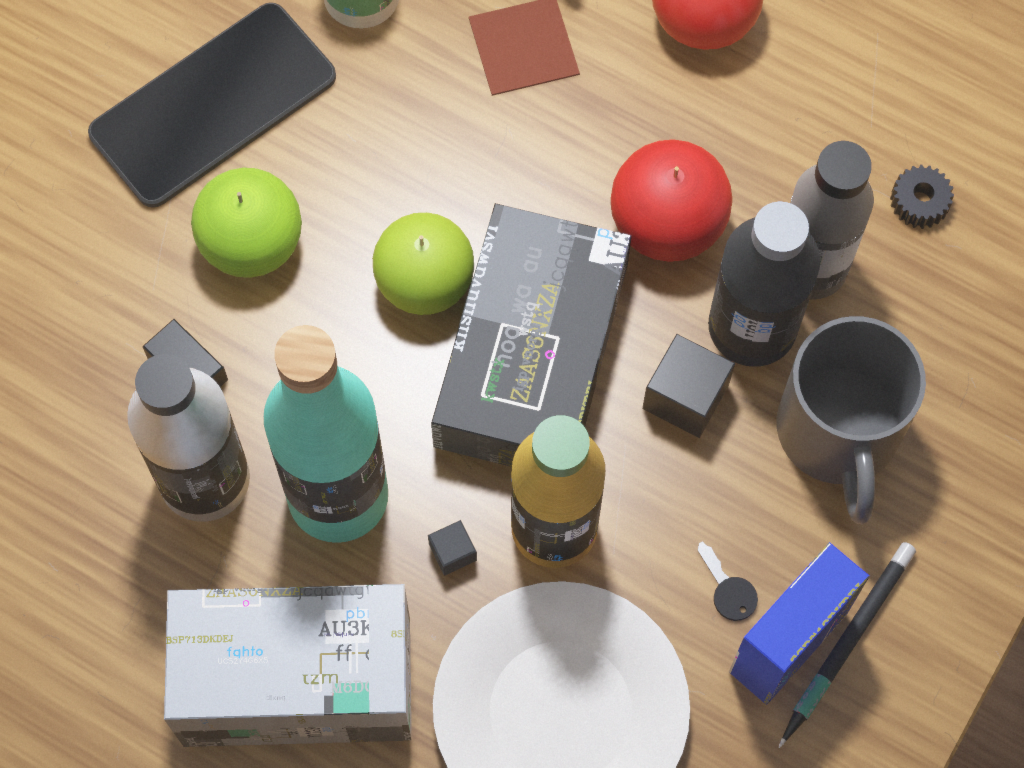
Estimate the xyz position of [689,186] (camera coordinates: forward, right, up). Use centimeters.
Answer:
(128.8, 10.5, 11.7)

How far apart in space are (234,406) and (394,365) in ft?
0.33

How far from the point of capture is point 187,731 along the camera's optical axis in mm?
1198

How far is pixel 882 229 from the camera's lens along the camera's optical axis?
135.3 centimetres

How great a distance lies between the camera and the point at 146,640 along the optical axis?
1260 millimetres

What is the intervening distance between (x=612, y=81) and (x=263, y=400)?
30.4 cm

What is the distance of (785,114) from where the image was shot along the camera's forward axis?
1380 millimetres

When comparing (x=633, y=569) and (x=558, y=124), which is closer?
(x=633, y=569)

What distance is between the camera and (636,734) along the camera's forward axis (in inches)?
48.66

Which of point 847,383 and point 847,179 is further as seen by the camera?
point 847,383

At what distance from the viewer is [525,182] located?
136.3 centimetres

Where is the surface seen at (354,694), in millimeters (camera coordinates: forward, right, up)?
(1171, -85, -167)

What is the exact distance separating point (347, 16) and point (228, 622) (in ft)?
1.38

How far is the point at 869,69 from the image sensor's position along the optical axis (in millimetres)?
1391

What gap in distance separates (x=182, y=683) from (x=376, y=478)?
15.6 centimetres

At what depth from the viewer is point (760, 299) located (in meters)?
1.23
